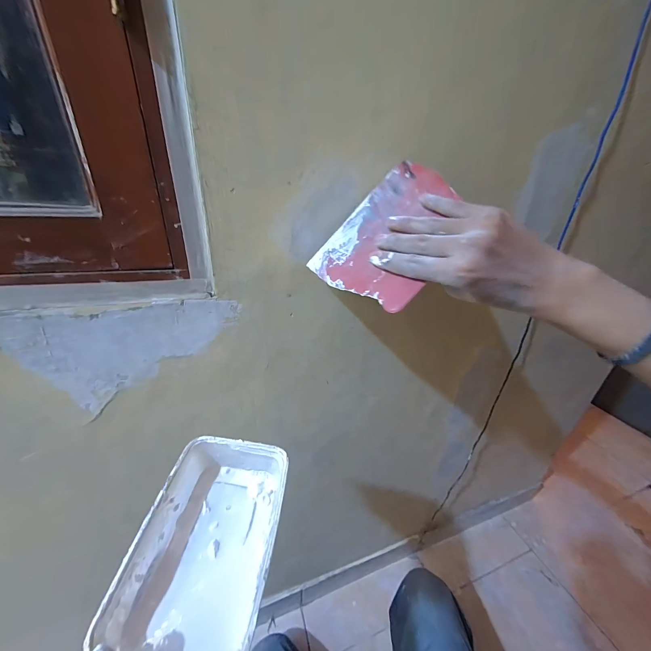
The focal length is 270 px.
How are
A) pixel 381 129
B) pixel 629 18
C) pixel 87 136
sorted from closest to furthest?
pixel 87 136 → pixel 381 129 → pixel 629 18

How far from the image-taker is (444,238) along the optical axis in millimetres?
246

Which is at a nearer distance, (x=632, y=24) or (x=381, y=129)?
(x=381, y=129)

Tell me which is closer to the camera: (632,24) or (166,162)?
(166,162)

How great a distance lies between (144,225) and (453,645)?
2.928ft

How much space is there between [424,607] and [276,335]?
2.312 ft

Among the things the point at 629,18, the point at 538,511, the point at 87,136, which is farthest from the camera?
the point at 538,511

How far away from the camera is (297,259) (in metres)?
0.346

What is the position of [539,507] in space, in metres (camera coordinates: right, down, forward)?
(0.853, 0.724, 1.090)

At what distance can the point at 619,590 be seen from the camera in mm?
892

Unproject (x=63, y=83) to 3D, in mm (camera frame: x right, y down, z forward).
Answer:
(-212, -196, 222)

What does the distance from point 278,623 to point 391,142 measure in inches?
46.16

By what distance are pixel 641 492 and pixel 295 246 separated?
1844 millimetres

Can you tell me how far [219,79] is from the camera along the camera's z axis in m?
0.249

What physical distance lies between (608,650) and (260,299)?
134.3cm

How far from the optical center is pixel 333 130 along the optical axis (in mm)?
298

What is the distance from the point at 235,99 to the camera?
259 mm

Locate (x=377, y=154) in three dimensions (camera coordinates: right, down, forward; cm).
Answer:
(6.2, -20.3, 32.7)

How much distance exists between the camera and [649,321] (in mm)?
210

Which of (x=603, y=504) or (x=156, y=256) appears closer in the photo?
(x=156, y=256)

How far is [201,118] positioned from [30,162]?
0.178 m

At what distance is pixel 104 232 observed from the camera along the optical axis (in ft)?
0.885

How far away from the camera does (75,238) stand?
0.264m
